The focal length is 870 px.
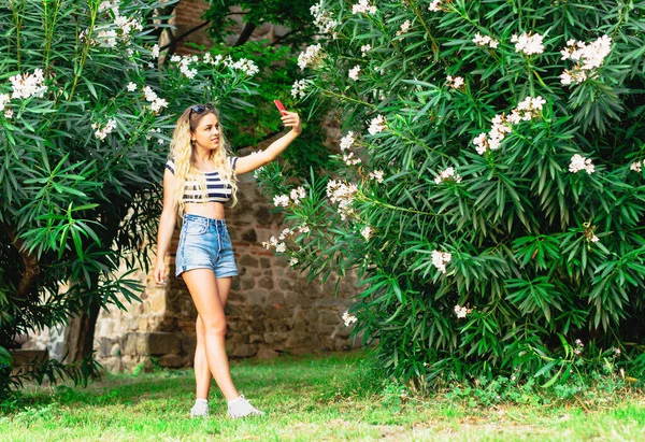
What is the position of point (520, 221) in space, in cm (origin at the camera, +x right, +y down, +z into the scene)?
(126, 0, 552)

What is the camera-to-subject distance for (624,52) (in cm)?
512

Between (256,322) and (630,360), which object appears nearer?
(630,360)

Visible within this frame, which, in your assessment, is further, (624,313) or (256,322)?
(256,322)

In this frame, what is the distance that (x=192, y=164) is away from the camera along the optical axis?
18.2 feet

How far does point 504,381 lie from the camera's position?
546 centimetres

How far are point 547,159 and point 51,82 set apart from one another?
327cm

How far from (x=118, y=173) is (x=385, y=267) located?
2.05m

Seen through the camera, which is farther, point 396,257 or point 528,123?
point 396,257

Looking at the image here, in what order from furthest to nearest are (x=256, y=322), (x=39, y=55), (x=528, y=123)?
(x=256, y=322) → (x=39, y=55) → (x=528, y=123)

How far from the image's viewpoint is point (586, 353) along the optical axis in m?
5.64

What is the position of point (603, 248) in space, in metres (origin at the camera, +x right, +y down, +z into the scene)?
(1.64, 0.16, 5.09)

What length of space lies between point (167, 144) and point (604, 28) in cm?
318

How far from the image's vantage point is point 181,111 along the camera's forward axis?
7.03 m

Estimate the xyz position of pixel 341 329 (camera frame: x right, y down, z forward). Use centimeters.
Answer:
(29, 167, 1338)

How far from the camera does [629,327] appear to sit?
18.9ft

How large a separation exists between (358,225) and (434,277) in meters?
0.82

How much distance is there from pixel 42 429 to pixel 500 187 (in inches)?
119

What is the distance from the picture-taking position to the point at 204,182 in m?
5.43

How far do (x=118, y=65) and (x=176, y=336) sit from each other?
6083mm

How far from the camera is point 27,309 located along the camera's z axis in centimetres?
695

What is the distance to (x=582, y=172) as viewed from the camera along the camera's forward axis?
500cm

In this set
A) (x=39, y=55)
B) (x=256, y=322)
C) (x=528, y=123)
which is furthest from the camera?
(x=256, y=322)
